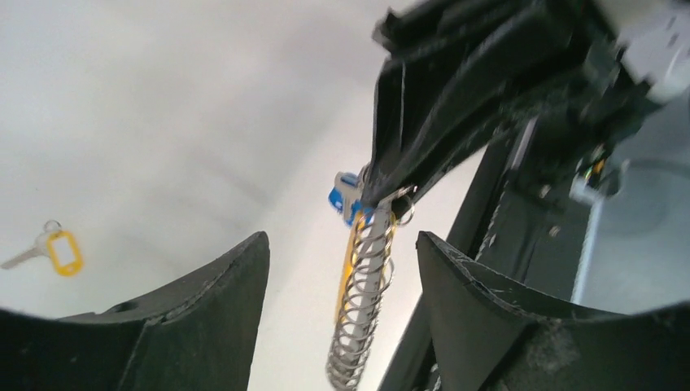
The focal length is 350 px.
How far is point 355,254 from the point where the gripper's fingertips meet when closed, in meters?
0.042

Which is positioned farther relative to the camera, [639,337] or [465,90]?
[465,90]

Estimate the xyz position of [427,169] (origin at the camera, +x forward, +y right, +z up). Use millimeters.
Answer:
(181, 41, 15)

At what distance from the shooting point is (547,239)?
42.9cm

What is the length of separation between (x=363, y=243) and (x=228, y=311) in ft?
0.320

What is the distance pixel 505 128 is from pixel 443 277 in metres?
0.095

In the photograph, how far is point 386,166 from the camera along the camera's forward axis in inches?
7.50

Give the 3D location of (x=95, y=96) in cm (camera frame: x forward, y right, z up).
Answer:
(42.6, -31.0, 12.5)

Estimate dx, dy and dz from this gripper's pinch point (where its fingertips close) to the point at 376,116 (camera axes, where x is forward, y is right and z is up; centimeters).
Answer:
(5.0, 1.8, 6.4)

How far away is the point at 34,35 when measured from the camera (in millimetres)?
449

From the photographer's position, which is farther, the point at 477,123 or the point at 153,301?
the point at 477,123

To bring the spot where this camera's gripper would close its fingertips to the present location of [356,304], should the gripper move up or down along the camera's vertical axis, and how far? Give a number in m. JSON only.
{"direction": "down", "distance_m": 0.039}

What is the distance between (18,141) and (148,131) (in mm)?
133

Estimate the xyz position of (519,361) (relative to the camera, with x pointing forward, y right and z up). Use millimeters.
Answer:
(62, 31, -29)

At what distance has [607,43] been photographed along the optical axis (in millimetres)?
143

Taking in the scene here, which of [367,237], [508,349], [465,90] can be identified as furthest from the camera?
[367,237]

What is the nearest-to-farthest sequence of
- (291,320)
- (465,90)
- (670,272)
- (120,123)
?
1. (465,90)
2. (291,320)
3. (120,123)
4. (670,272)

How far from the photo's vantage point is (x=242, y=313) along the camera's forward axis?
4.27 inches

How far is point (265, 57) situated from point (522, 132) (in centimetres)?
38.0

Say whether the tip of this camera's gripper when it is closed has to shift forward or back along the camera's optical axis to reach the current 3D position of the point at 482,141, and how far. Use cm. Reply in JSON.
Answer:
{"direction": "forward", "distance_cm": 2.4}

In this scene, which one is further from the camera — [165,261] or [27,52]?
[27,52]

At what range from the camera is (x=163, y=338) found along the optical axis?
63mm

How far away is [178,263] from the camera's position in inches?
14.11

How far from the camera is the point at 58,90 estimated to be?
0.422 m

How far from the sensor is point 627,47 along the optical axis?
358 mm

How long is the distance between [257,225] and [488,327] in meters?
0.338
